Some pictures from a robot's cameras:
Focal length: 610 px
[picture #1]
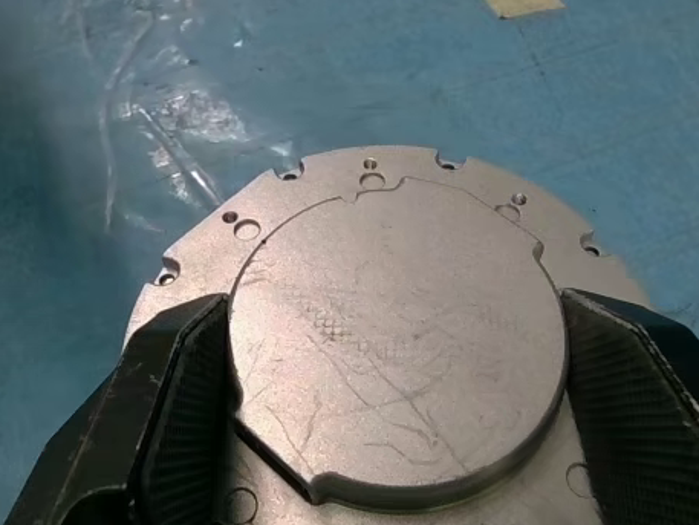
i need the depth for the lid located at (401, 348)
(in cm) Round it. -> 9
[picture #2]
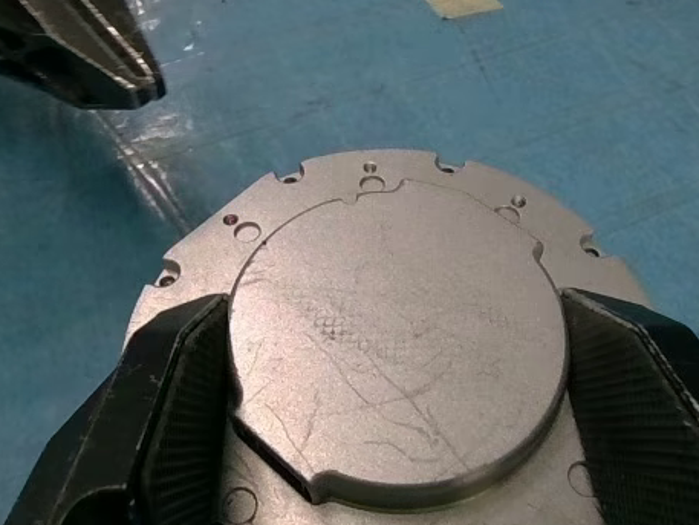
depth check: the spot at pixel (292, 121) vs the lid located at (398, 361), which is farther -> spot at pixel (292, 121)
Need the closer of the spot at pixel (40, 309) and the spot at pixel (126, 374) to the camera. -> spot at pixel (126, 374)
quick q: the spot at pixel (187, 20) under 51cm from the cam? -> yes
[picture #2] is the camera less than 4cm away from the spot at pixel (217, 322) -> no
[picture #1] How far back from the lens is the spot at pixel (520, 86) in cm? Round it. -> 19
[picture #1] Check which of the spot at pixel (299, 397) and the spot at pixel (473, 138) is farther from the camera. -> spot at pixel (473, 138)
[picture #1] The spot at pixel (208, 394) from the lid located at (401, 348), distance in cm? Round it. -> 3
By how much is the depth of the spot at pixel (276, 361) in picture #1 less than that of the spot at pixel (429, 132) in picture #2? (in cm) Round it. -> 9
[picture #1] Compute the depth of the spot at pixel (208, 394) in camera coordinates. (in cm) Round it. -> 8
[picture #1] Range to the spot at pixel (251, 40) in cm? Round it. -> 20
